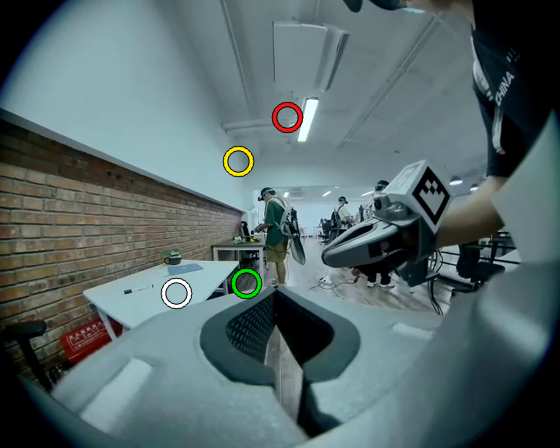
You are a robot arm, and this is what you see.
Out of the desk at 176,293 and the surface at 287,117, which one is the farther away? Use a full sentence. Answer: Between the desk at 176,293 and the surface at 287,117, the more distant from the lens is the surface at 287,117.
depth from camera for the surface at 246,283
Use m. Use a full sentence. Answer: The surface at 246,283 lies at roughly 2.25 meters from the camera.
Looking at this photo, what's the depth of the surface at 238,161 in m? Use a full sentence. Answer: Seen from the camera, the surface at 238,161 lies at a depth of 2.99 meters.
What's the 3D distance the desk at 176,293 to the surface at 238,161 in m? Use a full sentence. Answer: Between the desk at 176,293 and the surface at 238,161, the distance is 3.14 meters.
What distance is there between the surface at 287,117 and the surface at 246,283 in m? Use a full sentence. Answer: Taking depth into account, the surface at 287,117 and the surface at 246,283 are 3.00 meters apart.
